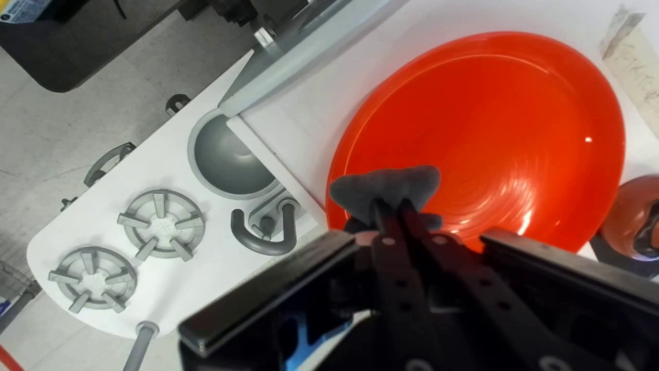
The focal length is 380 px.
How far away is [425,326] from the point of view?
8.1cm

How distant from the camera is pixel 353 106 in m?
0.224

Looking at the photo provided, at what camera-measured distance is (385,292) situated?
0.094 m

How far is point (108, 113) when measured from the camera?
3.185 feet

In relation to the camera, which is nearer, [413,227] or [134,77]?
[413,227]

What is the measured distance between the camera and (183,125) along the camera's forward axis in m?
0.591

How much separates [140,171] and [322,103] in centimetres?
49.1

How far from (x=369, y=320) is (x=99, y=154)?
3.660 feet

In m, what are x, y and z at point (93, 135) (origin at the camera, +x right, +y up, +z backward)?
(-0.616, 0.131, -0.990)

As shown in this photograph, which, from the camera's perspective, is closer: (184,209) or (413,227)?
(413,227)

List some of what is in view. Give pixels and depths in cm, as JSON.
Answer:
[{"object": "plate", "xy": [479, 113], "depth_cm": 22.9}, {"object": "curved faucet", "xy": [265, 242], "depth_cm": 51.2}, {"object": "sink", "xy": [231, 151], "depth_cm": 64.7}, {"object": "toy", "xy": [383, 186], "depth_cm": 17.3}]

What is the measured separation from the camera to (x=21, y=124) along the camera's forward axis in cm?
96.2

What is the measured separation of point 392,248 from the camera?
12.3 cm

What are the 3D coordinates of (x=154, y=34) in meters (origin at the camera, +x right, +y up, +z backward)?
(-0.417, 0.363, -0.908)

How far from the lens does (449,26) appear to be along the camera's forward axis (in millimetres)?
208

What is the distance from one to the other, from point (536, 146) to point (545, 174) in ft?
0.071

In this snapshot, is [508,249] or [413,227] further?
[413,227]

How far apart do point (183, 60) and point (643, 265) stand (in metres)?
0.960
